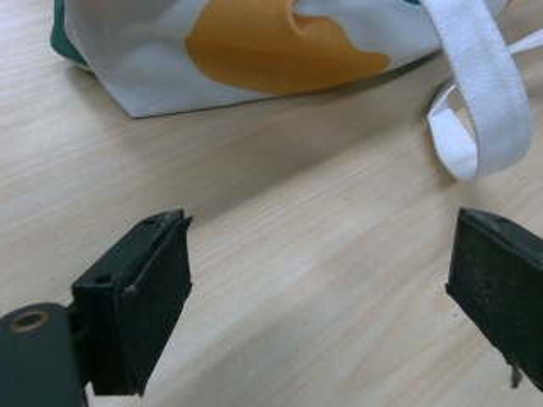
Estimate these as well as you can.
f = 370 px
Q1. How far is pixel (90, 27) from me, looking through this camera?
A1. 17.5 cm

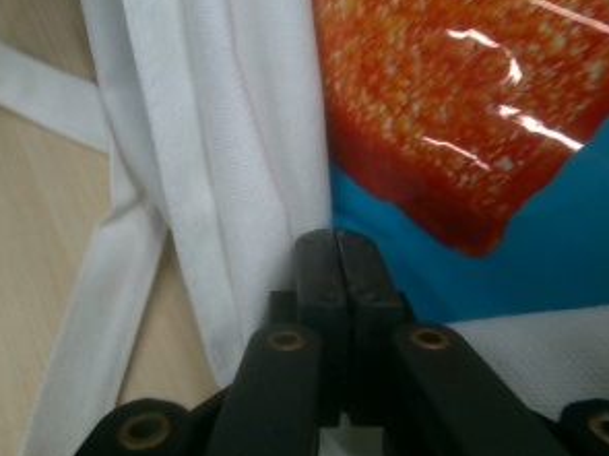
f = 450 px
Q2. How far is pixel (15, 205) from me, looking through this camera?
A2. 17.0 cm

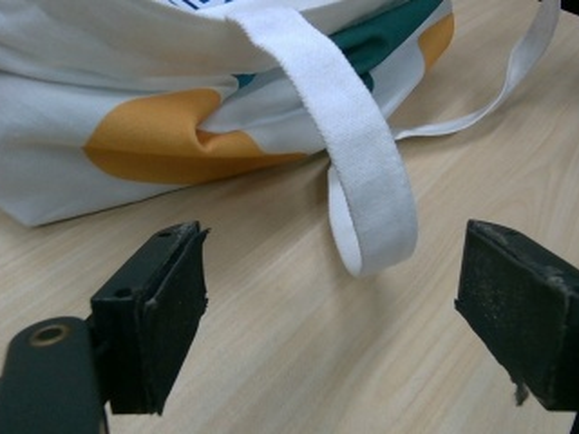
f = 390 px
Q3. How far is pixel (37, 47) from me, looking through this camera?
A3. 14.3 cm

